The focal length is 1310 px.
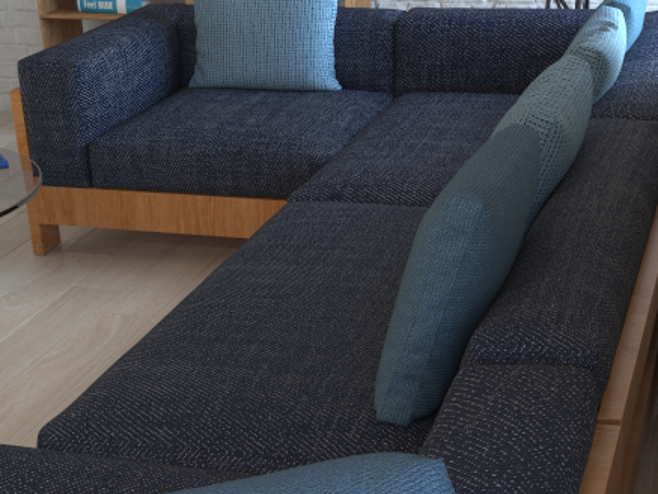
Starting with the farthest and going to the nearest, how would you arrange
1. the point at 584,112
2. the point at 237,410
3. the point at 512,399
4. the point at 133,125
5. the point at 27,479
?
the point at 133,125, the point at 584,112, the point at 237,410, the point at 27,479, the point at 512,399

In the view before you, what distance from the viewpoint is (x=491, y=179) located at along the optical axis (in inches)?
88.0

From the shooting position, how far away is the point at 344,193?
361cm

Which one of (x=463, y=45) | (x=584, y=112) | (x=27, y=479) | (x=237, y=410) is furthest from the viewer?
(x=463, y=45)

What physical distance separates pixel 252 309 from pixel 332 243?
0.44 m

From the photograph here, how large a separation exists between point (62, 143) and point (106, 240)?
1.44 ft

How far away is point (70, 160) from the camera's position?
14.0 feet

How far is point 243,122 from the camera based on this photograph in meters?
4.28

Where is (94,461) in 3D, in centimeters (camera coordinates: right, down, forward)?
(-40, 36, 218)

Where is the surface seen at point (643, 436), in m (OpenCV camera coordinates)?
(0.67, 0.40, 2.77)

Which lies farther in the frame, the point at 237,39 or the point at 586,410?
the point at 237,39

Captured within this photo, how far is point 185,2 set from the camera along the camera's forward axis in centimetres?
549

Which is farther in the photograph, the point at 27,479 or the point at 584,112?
the point at 584,112

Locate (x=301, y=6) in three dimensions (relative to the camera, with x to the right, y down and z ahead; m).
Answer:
(-0.09, -0.78, 4.58)

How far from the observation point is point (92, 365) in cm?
357

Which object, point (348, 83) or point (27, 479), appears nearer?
point (27, 479)

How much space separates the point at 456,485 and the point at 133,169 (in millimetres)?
2768

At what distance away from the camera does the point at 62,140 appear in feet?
13.9

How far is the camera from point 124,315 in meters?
3.91

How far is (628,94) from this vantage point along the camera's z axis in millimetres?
3442

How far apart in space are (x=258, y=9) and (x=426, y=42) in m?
0.57

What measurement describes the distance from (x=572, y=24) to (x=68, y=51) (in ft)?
5.32

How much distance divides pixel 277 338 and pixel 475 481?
1037mm
